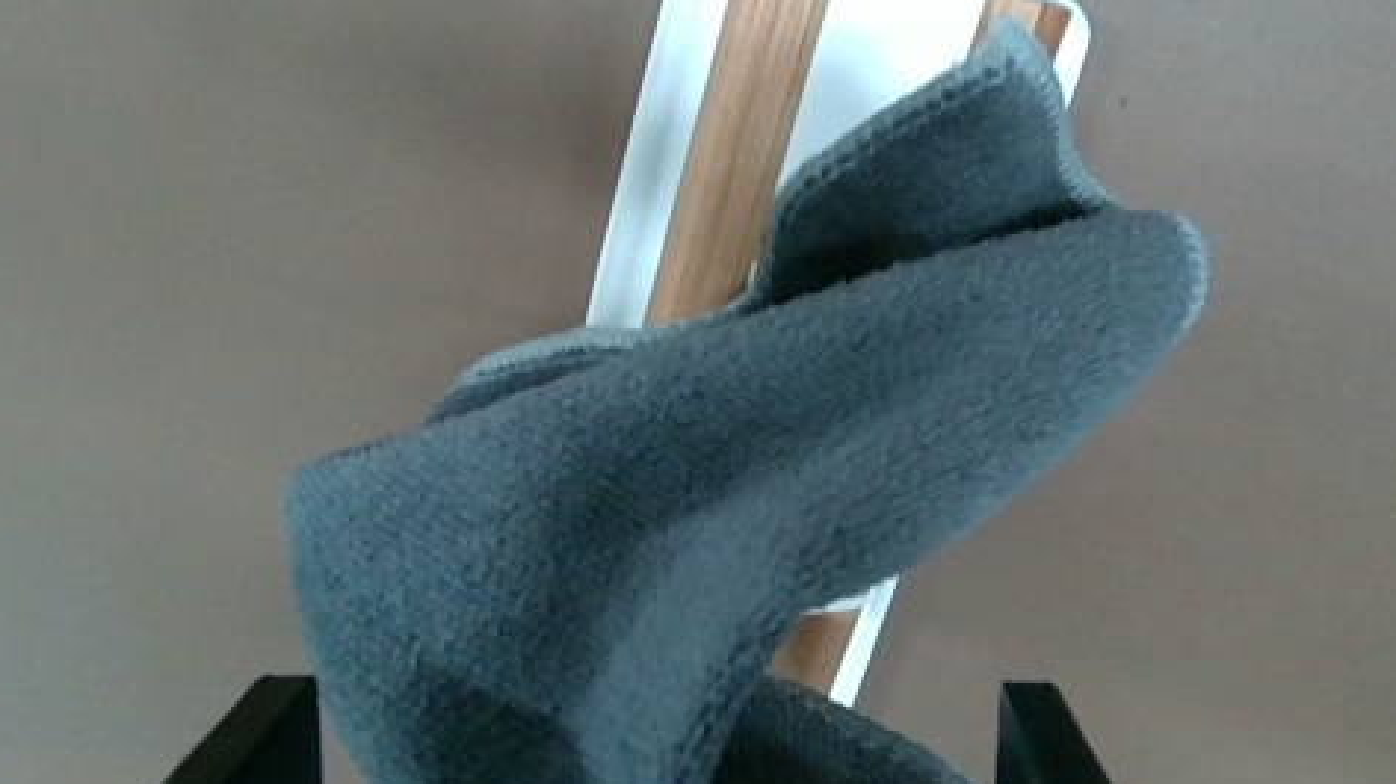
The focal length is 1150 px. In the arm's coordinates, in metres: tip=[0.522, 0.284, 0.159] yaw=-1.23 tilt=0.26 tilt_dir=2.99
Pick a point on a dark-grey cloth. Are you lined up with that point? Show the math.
Dark-grey cloth: pixel (554, 581)
Going straight down, the gripper lands at: (664, 703)
Error right in the picture ≈ -0.013 m
Error up in the picture ≈ 0.023 m
Picture right, in the arm's axes = (cos(yaw), sin(yaw)) = (cos(-1.23), sin(-1.23)) = (0.334, -0.942)
Picture up, in the arm's axes = (-sin(yaw), cos(yaw)) = (0.942, 0.334)
Move = error right * picture right + error up * picture up = -0.013 * (0.334, -0.942) + 0.023 * (0.942, 0.334) = (0.017, 0.020) m
Goal = tip + move = (0.522, 0.284) + (0.017, 0.020) = (0.539, 0.304) m
Distance to move = sqrt(0.017^2 + 0.020^2) = 0.026 m
Lined up (within 0.02 m)? 0.026 >= 0.02, so no
